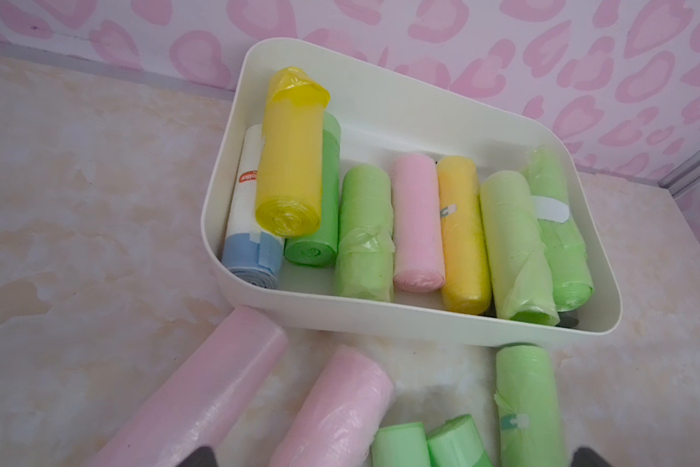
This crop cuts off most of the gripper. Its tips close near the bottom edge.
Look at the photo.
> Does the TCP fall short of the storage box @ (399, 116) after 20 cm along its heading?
Yes
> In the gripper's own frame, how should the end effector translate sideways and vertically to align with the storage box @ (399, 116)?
Right by 0.7 cm, up by 4.4 cm
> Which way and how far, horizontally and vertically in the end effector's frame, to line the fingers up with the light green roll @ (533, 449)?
Right by 10.8 cm, down by 15.3 cm
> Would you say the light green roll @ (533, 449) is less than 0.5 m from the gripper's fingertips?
Yes
